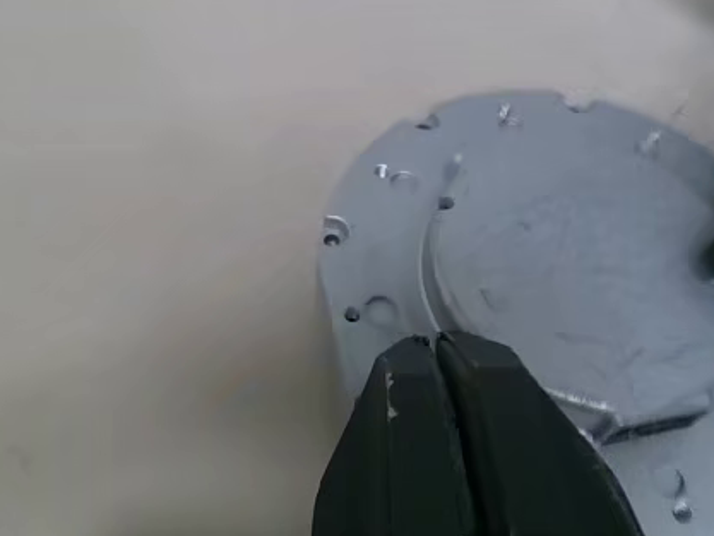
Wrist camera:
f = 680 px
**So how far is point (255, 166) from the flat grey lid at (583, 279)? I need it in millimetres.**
76 millimetres

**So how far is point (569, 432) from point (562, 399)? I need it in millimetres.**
31 millimetres

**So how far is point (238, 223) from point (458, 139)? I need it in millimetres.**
49 millimetres

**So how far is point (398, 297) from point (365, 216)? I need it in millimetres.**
17 millimetres

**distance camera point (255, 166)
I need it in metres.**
0.153 metres

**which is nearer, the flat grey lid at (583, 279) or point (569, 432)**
Point (569, 432)

